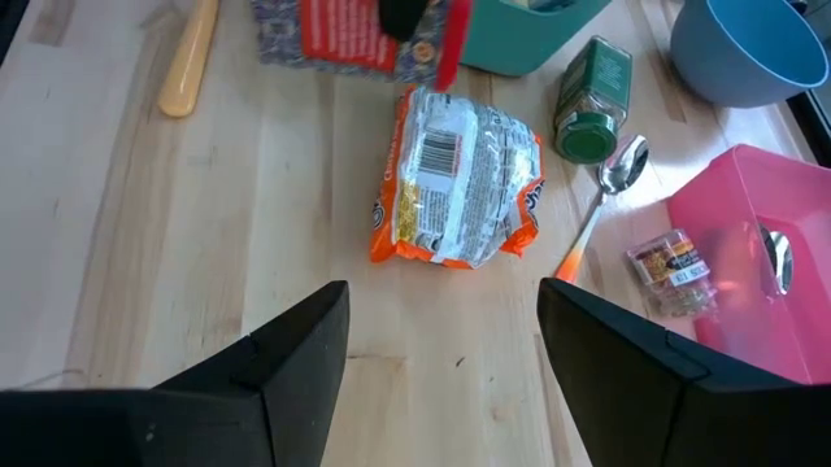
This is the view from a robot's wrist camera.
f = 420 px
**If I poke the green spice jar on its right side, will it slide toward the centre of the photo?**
Yes

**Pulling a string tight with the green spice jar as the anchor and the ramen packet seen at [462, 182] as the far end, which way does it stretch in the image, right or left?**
Left

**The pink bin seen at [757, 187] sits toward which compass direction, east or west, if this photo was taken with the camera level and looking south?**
West

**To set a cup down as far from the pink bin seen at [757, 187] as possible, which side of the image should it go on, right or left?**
Left

